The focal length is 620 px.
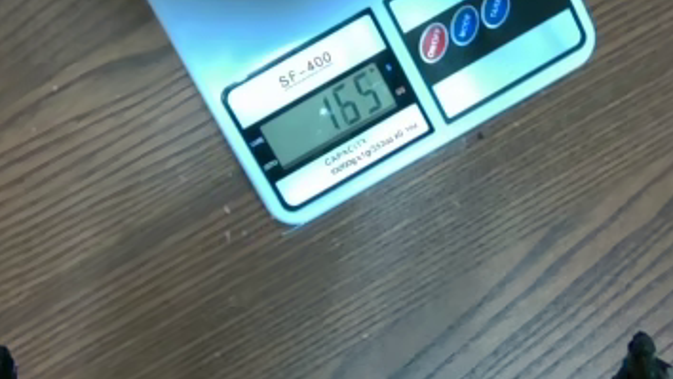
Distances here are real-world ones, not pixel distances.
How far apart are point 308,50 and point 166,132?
0.229 ft

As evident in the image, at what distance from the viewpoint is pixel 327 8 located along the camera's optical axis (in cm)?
23.6

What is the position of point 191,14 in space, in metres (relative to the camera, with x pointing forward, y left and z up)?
(0.232, 0.056, 0.067)

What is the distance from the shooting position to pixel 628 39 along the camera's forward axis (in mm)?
266

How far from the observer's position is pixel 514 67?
0.25 metres

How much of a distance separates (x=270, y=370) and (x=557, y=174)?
0.15m

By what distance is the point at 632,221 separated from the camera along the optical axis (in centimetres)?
27.1

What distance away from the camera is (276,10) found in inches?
9.23

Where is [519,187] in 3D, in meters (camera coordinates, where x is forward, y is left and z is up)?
(0.267, -0.079, 0.001)

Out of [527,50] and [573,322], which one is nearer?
[527,50]

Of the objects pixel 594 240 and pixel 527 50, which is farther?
pixel 594 240

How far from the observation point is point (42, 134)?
9.94 inches

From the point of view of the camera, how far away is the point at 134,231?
10.12 inches

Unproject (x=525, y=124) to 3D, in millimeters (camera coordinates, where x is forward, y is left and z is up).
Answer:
(266, -81, 28)

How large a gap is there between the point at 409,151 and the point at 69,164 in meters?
0.14

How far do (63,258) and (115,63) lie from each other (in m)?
0.08

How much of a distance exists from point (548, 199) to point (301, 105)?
11.5 cm

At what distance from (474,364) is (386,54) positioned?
13.8 cm

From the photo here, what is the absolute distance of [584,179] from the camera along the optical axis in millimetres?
269

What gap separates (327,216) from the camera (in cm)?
26.2
